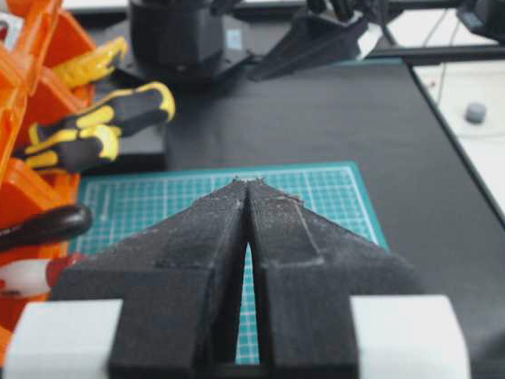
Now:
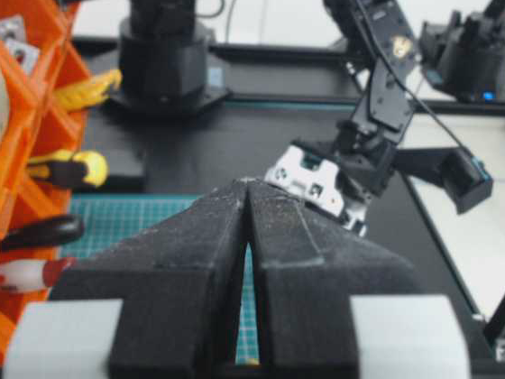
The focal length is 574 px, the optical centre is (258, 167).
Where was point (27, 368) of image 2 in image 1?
on the gripper
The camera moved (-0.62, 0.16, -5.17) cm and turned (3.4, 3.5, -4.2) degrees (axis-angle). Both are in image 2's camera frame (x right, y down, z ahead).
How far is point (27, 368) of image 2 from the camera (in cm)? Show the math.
Same point in image 1: it moves with the camera, so can't triangulate
Estimated depth ≈ 5.0 cm
